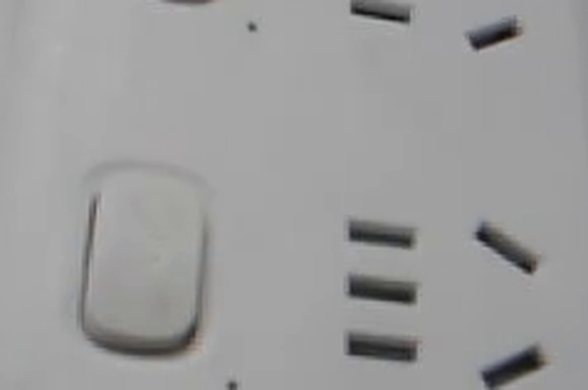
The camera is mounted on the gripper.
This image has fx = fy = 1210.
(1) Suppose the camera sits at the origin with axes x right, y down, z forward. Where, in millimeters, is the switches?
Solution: (-16, 6, 123)
